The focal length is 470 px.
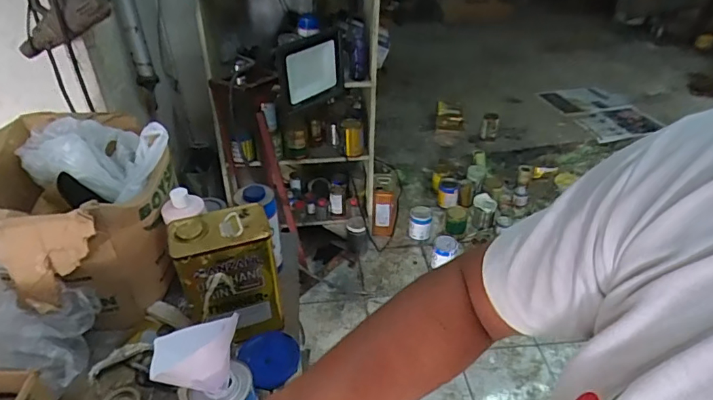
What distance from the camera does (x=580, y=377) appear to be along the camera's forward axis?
0.288 metres

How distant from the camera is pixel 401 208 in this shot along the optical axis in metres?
2.481

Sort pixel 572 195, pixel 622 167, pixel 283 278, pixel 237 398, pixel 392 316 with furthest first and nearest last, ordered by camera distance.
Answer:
pixel 283 278 > pixel 237 398 > pixel 392 316 > pixel 572 195 > pixel 622 167

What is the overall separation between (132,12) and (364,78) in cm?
86.0

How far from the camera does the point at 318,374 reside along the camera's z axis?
371mm

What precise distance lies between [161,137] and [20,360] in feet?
1.520

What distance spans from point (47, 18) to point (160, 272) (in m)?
0.654

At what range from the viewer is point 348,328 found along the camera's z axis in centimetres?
185.4

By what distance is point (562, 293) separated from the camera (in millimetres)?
330

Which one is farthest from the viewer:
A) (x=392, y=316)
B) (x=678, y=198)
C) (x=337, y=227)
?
(x=337, y=227)

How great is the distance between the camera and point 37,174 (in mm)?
956

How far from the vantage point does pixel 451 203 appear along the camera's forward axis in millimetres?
2509

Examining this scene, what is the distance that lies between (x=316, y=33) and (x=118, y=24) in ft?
2.343

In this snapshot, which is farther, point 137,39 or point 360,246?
point 360,246

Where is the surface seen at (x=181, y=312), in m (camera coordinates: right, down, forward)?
(-0.354, 0.229, 0.958)

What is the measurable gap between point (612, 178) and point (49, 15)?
1.239m

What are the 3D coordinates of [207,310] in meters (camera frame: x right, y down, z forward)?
(-0.266, 0.197, 0.843)

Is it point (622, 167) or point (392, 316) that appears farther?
point (392, 316)

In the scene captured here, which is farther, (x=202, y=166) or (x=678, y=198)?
(x=202, y=166)

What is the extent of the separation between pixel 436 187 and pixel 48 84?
1857 mm

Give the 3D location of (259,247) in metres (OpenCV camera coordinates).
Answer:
(-0.167, 0.081, 0.812)

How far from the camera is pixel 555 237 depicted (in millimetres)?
331

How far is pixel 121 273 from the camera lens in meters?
0.891
